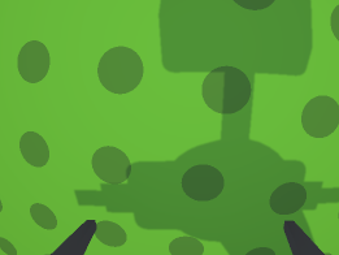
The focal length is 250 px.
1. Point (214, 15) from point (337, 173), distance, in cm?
~12cm
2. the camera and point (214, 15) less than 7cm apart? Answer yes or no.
no
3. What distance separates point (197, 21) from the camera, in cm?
~12cm
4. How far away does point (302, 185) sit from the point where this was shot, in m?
~0.13m
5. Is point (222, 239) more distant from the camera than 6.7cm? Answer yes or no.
yes
